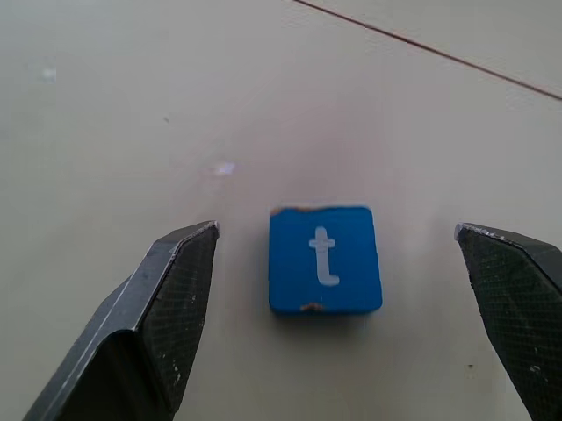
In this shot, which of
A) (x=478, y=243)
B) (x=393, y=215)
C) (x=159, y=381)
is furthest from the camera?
(x=393, y=215)

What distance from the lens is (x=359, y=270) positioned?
0.316 ft

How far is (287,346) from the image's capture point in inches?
3.77

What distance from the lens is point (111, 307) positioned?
61mm

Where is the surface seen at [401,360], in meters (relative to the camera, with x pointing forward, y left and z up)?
(0.091, -0.033, -0.040)

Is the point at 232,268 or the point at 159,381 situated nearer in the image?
the point at 159,381

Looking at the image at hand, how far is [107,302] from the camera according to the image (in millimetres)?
62

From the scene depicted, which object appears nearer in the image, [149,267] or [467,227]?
[149,267]

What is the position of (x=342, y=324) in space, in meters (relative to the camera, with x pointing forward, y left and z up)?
(0.099, -0.019, -0.033)

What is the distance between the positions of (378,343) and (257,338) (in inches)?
1.31

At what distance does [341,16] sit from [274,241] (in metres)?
0.125

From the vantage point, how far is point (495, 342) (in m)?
0.080

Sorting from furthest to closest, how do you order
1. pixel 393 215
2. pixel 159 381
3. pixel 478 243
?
pixel 393 215 → pixel 478 243 → pixel 159 381

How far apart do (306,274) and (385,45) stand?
0.116 m

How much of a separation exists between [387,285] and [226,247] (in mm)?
50

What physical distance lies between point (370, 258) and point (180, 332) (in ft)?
0.180

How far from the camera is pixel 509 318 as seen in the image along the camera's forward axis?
2.90 inches

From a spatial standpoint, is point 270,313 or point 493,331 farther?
point 270,313

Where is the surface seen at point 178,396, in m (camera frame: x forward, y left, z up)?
(0.068, 0.020, -0.037)

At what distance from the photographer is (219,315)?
98mm

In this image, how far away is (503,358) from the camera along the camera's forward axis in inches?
3.00

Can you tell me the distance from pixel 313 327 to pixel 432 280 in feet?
0.122

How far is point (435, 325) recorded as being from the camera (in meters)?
0.093
